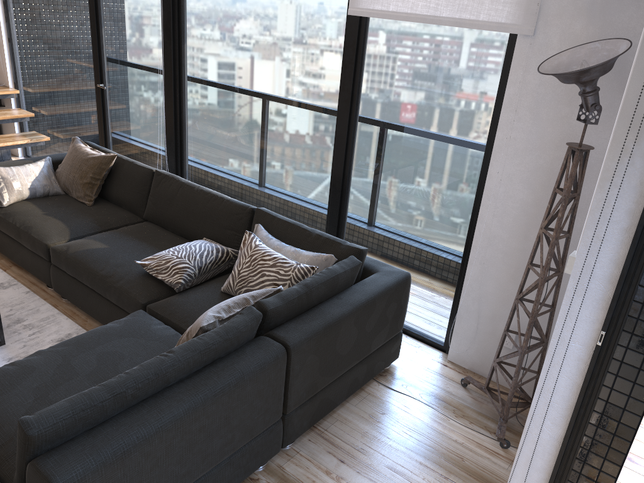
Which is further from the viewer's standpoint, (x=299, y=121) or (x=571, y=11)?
(x=299, y=121)

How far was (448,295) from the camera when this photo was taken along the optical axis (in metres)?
3.24

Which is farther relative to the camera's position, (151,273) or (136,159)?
(136,159)

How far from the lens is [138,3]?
14.0 feet

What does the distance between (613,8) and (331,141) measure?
167 centimetres

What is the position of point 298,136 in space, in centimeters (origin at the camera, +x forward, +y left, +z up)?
(363, 15, 74)

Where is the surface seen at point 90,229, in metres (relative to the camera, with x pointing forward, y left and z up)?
(3.66, 1.51, 0.13)

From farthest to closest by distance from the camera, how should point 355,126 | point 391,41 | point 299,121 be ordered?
point 299,121 > point 355,126 > point 391,41

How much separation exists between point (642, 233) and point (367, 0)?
2005mm

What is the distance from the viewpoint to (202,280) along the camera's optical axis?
312 centimetres

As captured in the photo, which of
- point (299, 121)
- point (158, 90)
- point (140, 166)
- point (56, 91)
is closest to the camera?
point (299, 121)

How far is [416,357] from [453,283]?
48cm

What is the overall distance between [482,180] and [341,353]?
1.16m

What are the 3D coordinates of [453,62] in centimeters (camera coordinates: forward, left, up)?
(285, -67, 96)

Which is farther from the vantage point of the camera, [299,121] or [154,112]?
[154,112]

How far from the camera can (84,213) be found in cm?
384

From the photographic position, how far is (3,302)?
134 inches

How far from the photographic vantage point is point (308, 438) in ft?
8.50

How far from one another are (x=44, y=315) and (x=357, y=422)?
6.45 ft

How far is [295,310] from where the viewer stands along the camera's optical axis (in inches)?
95.5

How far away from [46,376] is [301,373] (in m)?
1.03

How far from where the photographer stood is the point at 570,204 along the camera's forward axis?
8.52 ft

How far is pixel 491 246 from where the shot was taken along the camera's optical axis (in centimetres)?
290
